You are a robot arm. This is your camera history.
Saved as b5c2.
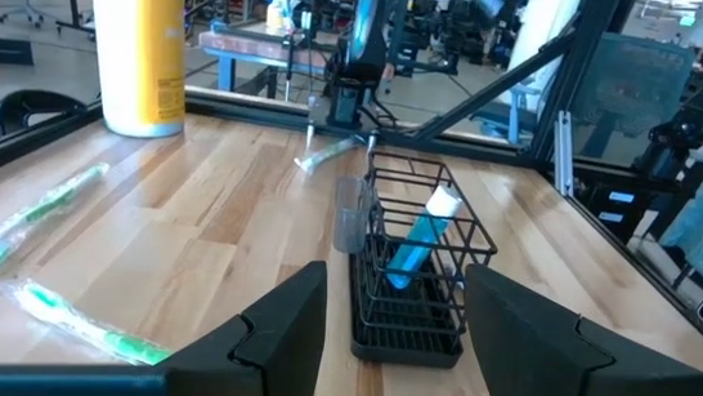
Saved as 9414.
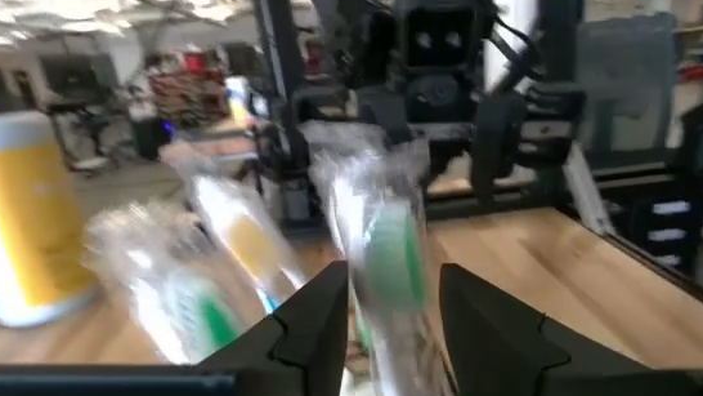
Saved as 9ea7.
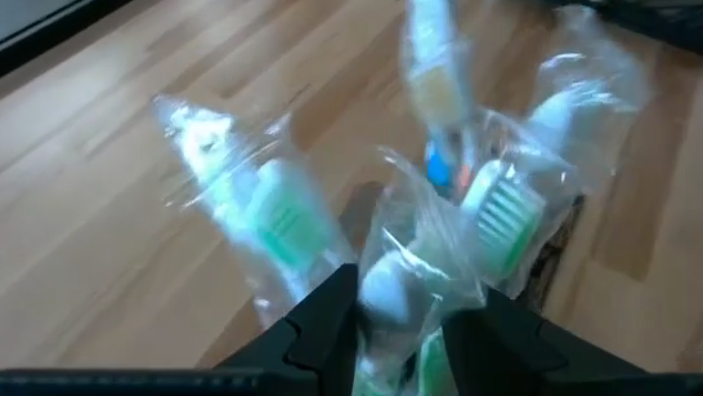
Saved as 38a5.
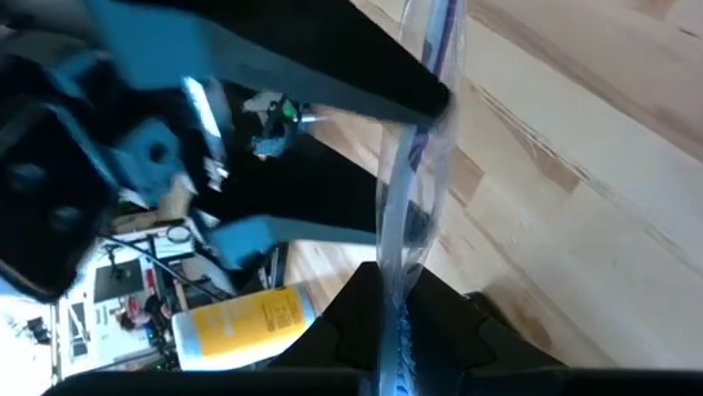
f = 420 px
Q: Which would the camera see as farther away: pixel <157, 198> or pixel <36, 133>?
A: My answer is pixel <157, 198>.
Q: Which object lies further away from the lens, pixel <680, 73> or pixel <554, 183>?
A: Looks like pixel <554, 183>.
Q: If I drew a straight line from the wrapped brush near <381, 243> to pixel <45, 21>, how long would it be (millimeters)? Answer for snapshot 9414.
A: Close to 6167 mm.
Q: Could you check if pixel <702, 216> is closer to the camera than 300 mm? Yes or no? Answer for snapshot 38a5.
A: Yes.
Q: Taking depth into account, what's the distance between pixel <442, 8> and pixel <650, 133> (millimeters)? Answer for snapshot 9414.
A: My estimate is 2217 mm.
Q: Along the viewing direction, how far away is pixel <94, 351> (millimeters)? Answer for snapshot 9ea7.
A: Roughly 253 mm.
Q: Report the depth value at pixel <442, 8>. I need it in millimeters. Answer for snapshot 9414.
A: Estimated at 248 mm.
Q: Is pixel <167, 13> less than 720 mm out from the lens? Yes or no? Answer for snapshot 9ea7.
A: Yes.
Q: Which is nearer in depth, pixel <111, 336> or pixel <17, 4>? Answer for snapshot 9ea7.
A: The closer one is pixel <111, 336>.
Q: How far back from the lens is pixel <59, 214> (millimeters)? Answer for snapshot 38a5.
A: Close to 126 mm.
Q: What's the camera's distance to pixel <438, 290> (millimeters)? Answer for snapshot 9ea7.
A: Maybe 89 mm.
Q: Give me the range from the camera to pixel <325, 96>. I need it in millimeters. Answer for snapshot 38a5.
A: Close to 100 mm.
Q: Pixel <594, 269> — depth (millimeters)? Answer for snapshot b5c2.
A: Estimated at 487 mm.
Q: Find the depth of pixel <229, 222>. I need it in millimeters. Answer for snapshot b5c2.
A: That's 466 mm.
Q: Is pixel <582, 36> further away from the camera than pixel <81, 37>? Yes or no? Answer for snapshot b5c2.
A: No.
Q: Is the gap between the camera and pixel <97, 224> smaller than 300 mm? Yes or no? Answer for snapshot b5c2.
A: No.
